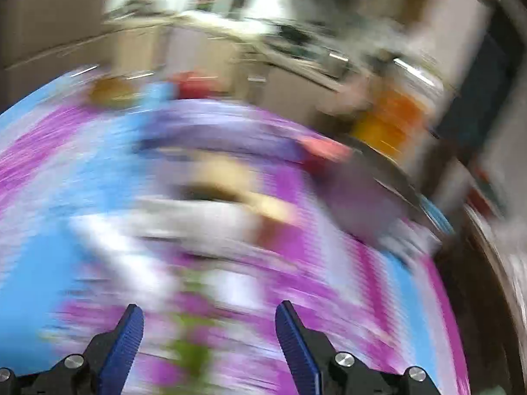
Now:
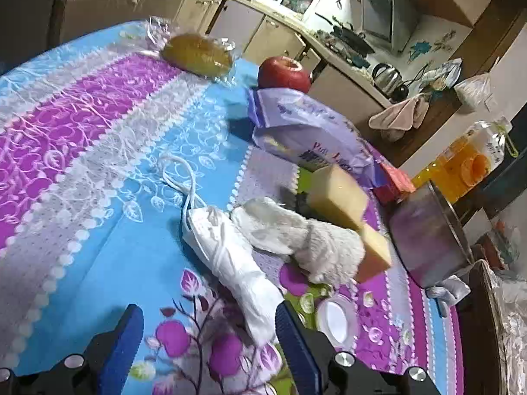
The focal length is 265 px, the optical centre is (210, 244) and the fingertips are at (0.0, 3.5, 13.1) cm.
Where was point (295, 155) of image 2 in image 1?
[196, 154]
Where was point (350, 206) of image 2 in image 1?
[233, 182]
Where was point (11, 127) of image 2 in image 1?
out of view
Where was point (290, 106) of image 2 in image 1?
[184, 114]
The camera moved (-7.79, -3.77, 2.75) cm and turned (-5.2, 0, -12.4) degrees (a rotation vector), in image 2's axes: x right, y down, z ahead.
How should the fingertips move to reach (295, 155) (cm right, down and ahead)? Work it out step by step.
Match in image 1: (196, 154)
Lens distortion: too large to triangulate
Depth by eye ≈ 25.7 cm
Right of the camera ≈ 8.9 cm
Down from the camera ≈ -9.4 cm
From the fingertips = (right, down, depth) − fingertips = (8.9, -9.4, 25.7) − (0.0, 3.5, 13.1) = (8.9, -12.9, 12.6) cm
Between the fingers? no
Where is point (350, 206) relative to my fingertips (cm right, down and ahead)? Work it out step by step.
Match in image 1: (233, 182)
Lens distortion: too large to triangulate
Depth by eye ≈ 19.1 cm
Right of the camera ≈ 11.3 cm
Down from the camera ≈ -3.1 cm
From the fingertips = (right, down, depth) − fingertips = (11.3, -3.1, 19.1) − (0.0, 3.5, 13.1) = (11.3, -6.6, 6.0) cm
Between the fingers? no
